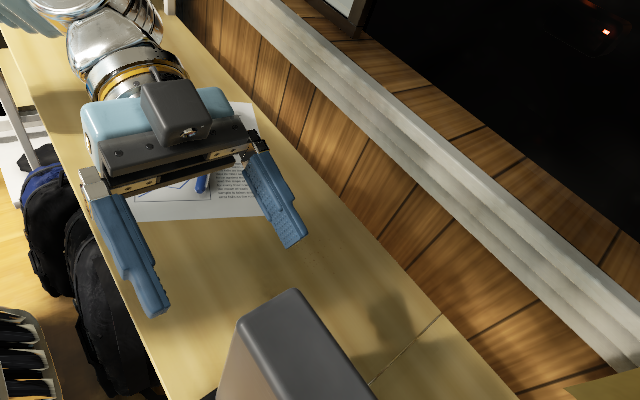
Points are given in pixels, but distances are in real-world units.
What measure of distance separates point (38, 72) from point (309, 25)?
46.1cm

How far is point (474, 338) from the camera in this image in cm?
56.4

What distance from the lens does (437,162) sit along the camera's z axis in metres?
0.490

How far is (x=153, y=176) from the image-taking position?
22.8cm

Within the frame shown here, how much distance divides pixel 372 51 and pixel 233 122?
46.2cm

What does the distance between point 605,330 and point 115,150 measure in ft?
1.745

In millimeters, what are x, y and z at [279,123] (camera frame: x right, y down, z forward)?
(-97, -183, 796)

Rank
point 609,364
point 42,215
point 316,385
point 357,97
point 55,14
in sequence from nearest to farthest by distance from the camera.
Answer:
1. point 316,385
2. point 55,14
3. point 609,364
4. point 357,97
5. point 42,215

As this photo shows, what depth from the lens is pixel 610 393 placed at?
0.363 metres

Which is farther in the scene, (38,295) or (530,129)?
(530,129)

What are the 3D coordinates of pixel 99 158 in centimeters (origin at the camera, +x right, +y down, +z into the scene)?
(-13.7, -2.6, 20.8)

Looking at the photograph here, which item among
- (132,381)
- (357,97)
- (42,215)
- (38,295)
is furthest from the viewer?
(38,295)

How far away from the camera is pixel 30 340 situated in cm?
75.7

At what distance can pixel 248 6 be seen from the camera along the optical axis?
28.03 inches

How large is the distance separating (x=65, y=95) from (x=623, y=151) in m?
13.673

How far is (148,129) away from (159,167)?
0.091 ft

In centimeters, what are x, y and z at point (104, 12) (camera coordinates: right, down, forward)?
(-14.6, -12.7, 22.6)

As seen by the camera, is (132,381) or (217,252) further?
(132,381)

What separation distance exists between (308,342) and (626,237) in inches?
19.81

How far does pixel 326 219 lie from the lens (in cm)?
51.9

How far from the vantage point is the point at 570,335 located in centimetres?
44.3

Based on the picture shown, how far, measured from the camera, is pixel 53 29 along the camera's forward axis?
27.5cm

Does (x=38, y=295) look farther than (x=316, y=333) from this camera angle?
Yes
